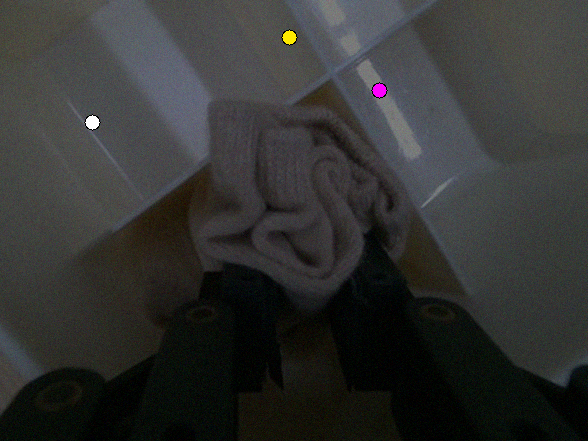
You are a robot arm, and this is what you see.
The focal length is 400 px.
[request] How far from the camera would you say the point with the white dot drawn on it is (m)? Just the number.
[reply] 0.117
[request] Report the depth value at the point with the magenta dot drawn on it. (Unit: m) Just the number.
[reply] 0.129
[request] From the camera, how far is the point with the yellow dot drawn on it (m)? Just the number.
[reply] 0.121
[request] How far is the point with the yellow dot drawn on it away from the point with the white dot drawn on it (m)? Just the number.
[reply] 0.065
